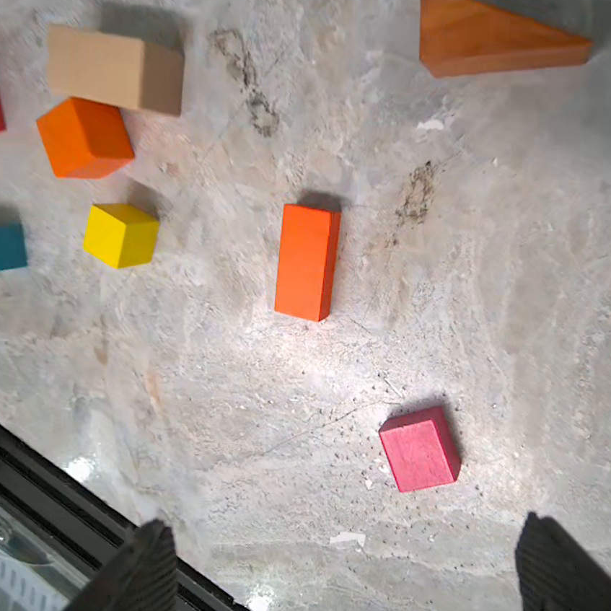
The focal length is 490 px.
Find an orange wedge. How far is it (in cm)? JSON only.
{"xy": [489, 33], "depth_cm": 18.0}
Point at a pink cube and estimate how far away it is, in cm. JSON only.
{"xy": [420, 450], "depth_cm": 22.6}
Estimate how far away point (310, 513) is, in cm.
26.4
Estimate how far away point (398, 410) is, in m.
0.238
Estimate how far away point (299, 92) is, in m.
0.230
